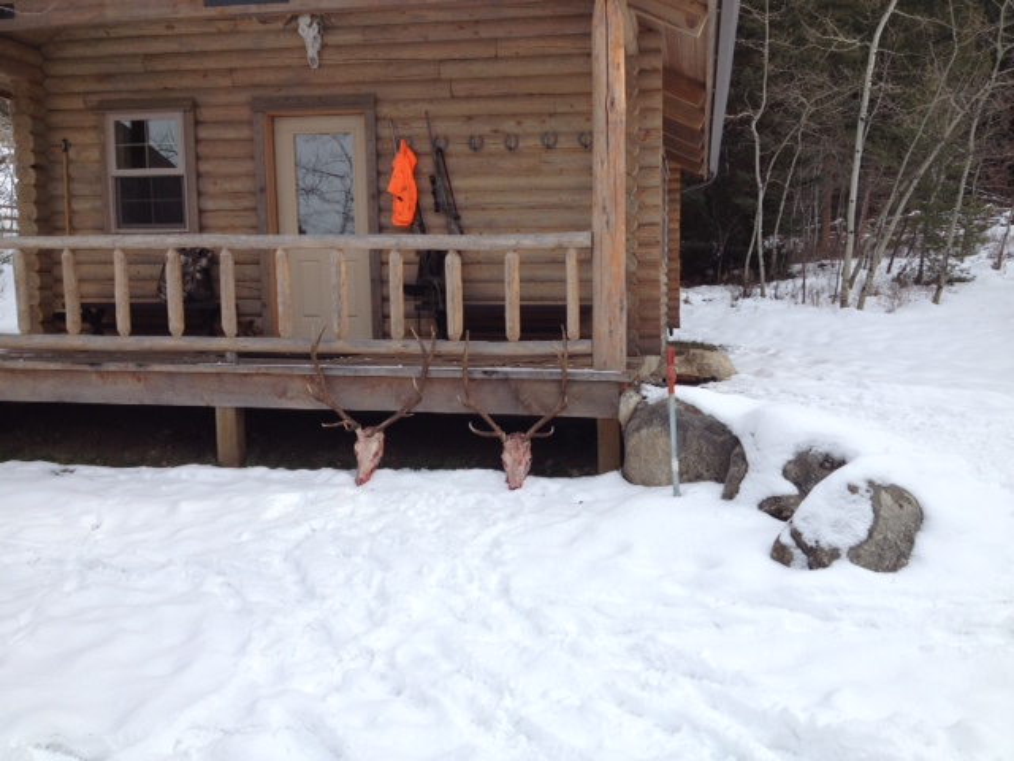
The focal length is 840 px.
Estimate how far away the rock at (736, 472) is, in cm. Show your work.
Edges: (741, 445), (727, 500)
Physical size ≈ 34.5 cm
Size in the image = √((741 − 727)² + (500 − 445)²) = 57 px
Distance from the camera = focal length × physical size / size in the image = 840 × 34.5 / 57 = 508.4 cm
